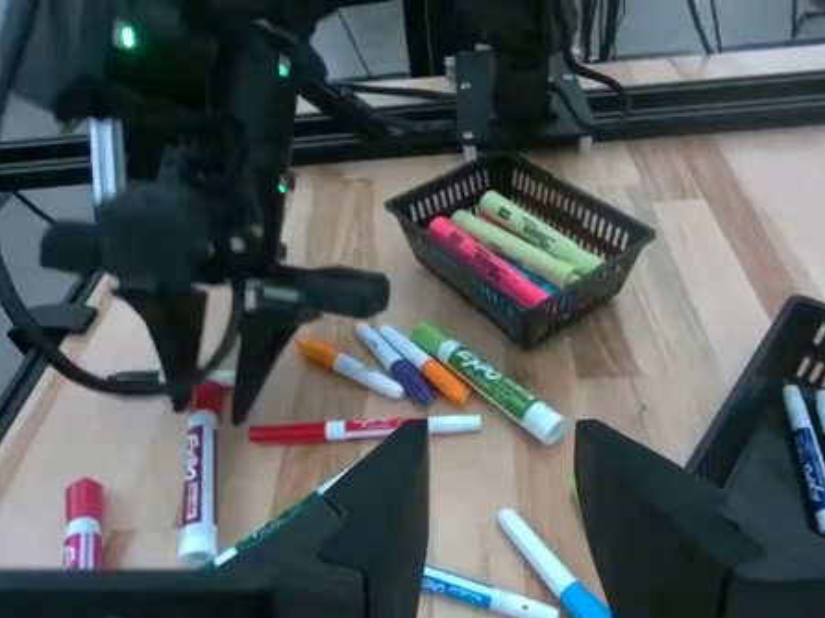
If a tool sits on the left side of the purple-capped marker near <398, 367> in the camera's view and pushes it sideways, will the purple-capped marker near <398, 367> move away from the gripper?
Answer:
no
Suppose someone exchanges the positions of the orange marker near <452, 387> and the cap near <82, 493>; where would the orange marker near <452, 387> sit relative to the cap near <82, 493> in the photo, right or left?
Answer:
left
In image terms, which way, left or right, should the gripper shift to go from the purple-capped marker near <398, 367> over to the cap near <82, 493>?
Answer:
left
